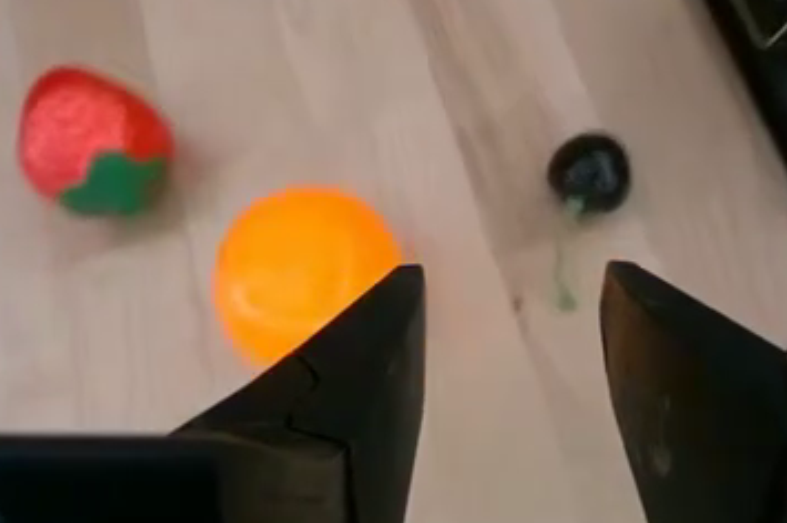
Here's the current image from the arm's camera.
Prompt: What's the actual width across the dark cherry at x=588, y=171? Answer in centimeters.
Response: Around 2.4 centimeters

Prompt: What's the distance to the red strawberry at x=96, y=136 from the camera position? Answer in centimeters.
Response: Around 20.2 centimeters

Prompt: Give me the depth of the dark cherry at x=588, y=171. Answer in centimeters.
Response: Around 21.3 centimeters

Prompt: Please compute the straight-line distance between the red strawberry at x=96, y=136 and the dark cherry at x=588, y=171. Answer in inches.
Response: Around 5.6 inches

